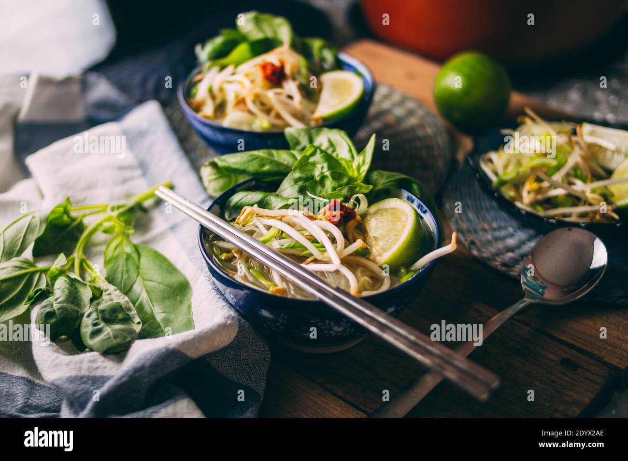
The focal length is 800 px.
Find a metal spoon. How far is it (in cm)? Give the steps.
Pixel: (540, 283)
Edge pixels: (371, 417), (597, 238)
Size in pixels = √((597 - 371)² + (417 - 238)²) = 288 px
Real size ≈ 15.8 cm
Depth = focal length · real size / size in pixels = 800 · 15.8 / 288 = 43.9 cm
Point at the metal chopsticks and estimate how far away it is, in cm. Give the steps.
Pixel: (349, 304)
Edge pixels: (157, 191), (489, 389)
Size in pixels = √((489 - 157)² + (389 - 191)²) = 387 px
Real size ≈ 17.0 cm
Depth = focal length · real size / size in pixels = 800 · 17.0 / 387 = 35.1 cm
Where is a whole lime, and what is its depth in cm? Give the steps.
Pixel: (471, 91)
Edge pixels: (464, 52), (478, 131)
Size in pixels = √((478 - 464)² + (131 - 52)²) = 80 px
Real size ≈ 5.7 cm
Depth = focal length · real size / size in pixels = 800 · 5.7 / 80 = 57.0 cm
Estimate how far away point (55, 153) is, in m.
0.519
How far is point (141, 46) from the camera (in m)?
0.792
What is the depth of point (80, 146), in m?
0.529
